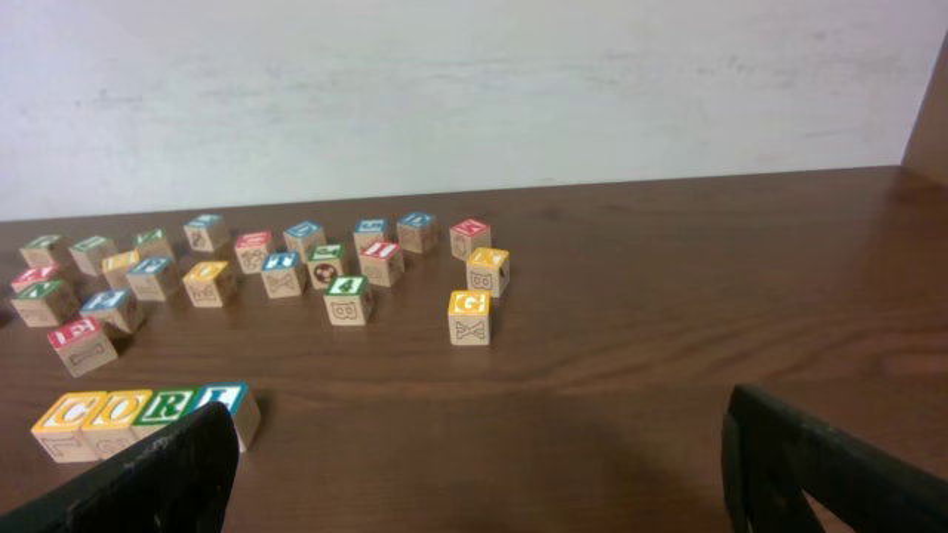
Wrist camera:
the wooden cube at [350, 302] width (real)	3.8 cm
the wooden block at [80, 342] camera range	35.3 cm
the wooden cube at [350, 302] depth from viewpoint	38.6 cm
Distance (the wooden cube at [350, 302], the wooden block at [80, 342])	19.8 cm
